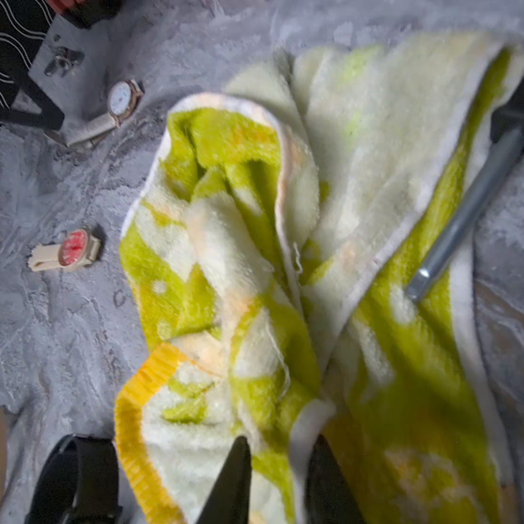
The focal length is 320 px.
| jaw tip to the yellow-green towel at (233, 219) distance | 0.09 m. |
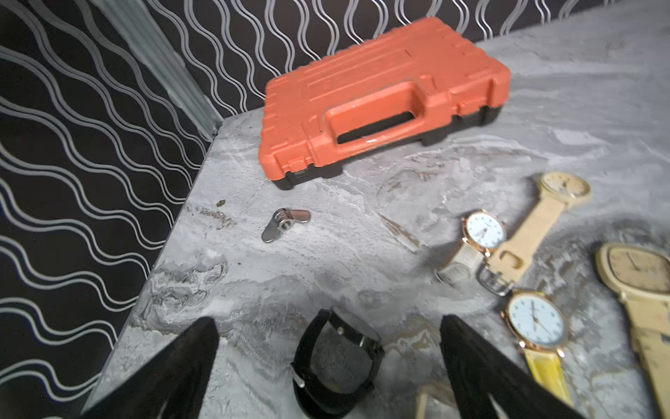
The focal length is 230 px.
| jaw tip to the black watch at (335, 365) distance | 0.10 m. |
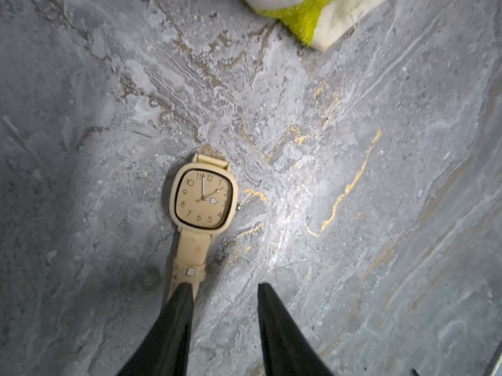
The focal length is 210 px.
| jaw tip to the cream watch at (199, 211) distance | 0.04 m. |
